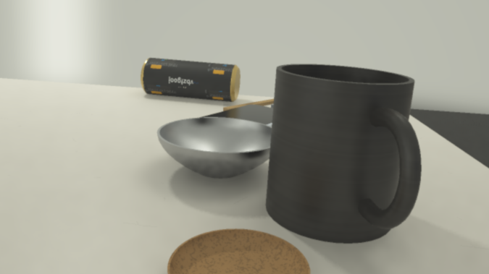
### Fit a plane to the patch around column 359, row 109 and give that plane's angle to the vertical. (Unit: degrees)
0

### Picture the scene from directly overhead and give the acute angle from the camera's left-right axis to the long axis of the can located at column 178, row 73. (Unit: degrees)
9

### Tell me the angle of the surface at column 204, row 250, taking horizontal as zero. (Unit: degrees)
32

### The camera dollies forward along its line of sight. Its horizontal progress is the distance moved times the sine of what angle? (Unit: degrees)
73

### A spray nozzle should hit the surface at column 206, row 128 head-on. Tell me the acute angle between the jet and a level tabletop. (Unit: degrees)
33

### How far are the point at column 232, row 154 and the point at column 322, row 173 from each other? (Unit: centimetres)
7.5

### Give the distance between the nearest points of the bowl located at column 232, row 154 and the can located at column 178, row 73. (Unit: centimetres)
19.4

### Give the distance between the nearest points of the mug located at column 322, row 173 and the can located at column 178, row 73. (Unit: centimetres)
27.3

